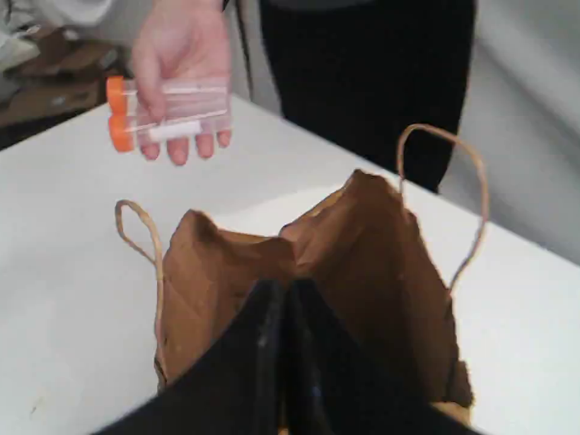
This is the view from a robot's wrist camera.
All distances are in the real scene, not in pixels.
> Now find how far pixel (x=449, y=265) is from pixel (x=501, y=383).
15.5 centimeters
> What depth does the camera see pixel (x=525, y=351) at?
57.7 centimeters
> Camera-to-pixel (x=37, y=278) range?
74.4 centimeters
> Of pixel (x=118, y=360) and pixel (x=280, y=250), which sits deeper in the scene?
Pixel (x=118, y=360)
